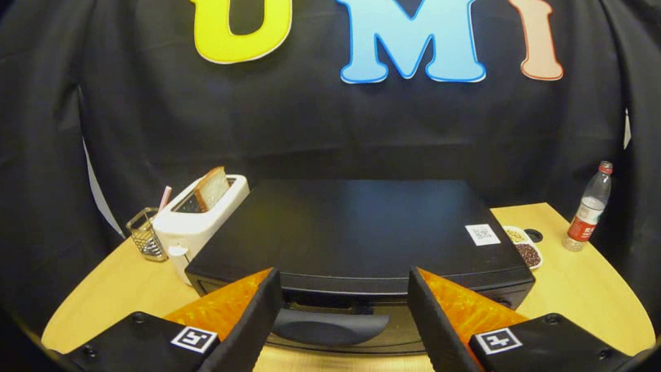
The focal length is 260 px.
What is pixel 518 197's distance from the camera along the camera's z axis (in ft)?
2.119

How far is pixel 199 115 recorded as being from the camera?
1.975 ft

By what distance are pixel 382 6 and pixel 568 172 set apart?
0.779 meters

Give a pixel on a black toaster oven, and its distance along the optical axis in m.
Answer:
[354,226], 0.285 m

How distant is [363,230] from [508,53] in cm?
62.6

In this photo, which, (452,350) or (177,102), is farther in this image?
(177,102)

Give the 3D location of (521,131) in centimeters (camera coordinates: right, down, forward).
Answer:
(51.5, -15.9, 56.3)

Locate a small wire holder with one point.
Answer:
(147, 233)

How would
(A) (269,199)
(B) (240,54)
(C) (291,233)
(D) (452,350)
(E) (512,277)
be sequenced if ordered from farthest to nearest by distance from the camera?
(B) (240,54) → (A) (269,199) → (C) (291,233) → (E) (512,277) → (D) (452,350)

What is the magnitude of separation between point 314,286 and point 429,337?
0.123 m

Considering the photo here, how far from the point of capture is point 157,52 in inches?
19.98

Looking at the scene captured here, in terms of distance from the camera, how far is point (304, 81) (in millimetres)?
560

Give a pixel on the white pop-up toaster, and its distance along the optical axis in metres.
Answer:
(198, 218), 0.340 metres

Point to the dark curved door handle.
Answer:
[329, 326]

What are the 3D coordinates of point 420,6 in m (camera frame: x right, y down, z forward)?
(0.199, -0.469, 0.442)

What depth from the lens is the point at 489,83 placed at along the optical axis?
1.696 ft

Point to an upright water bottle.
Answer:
(587,207)

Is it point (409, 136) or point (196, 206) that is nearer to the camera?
point (196, 206)

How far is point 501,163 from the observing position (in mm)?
608

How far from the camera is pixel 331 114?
595 mm

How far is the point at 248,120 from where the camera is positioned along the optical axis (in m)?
0.607

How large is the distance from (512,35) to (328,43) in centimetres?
48.1
